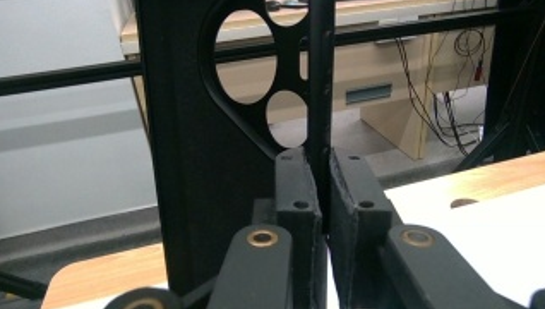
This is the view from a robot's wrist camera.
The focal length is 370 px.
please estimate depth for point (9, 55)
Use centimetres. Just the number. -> 113.5
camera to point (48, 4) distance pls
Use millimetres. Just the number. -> 1108
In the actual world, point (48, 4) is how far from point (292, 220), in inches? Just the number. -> 51.6
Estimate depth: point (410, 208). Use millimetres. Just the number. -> 516
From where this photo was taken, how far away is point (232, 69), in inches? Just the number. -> 54.6
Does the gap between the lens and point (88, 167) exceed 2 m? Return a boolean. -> false
